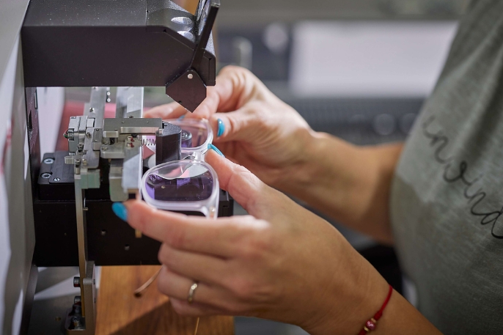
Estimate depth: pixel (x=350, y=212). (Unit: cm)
The camera sees pixel (x=350, y=212) at a depth of 80.3 cm.

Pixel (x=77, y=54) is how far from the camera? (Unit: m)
In camera coordinates, pixel (x=77, y=54) has a depth of 0.544 m.

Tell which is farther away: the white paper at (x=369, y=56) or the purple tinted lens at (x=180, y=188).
Depth comparison of the white paper at (x=369, y=56) and the purple tinted lens at (x=180, y=188): the farther is the white paper.

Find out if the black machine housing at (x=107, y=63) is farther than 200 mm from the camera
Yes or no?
yes

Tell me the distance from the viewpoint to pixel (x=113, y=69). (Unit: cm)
From the viewpoint of this photo, pixel (x=113, y=69) is 55.2 cm away.

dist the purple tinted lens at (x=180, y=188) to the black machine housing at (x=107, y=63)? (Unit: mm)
The Euclidean distance from the purple tinted lens at (x=180, y=188) to the black machine housing at (x=107, y=63) measures 99 mm.

